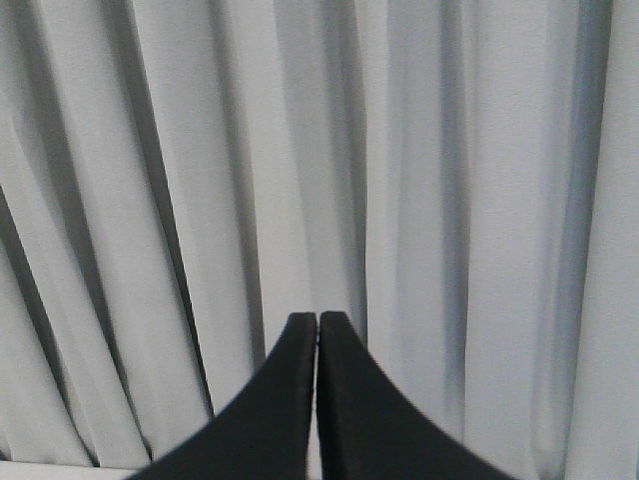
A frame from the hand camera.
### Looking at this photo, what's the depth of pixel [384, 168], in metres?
About 0.495 metres

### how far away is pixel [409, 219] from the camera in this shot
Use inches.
About 21.0 inches

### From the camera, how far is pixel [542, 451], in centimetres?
About 63.2 centimetres

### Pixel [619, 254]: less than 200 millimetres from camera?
No

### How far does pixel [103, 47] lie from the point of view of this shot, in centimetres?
About 50.1 centimetres

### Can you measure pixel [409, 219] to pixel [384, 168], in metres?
About 0.071 metres

